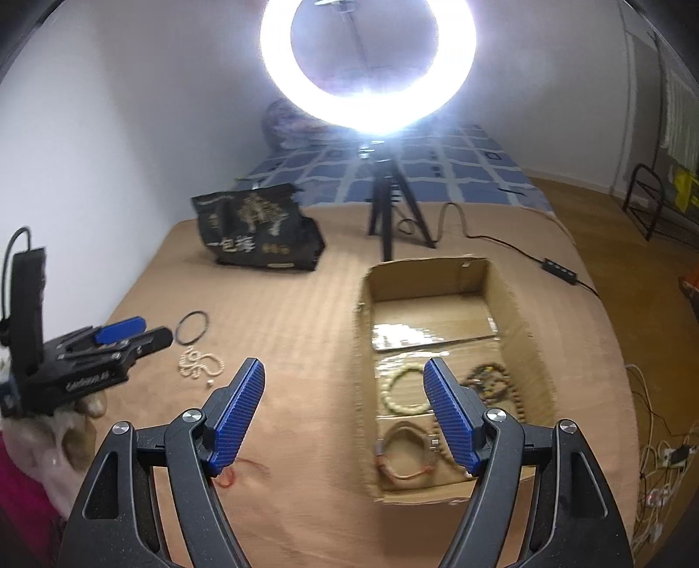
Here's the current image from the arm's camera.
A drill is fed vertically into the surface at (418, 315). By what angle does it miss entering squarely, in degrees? 1
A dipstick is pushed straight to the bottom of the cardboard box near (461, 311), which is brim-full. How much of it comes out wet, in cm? 5.6
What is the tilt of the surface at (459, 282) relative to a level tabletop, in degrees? 85
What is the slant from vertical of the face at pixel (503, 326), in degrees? 11
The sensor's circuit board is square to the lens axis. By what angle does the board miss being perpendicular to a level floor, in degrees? 43
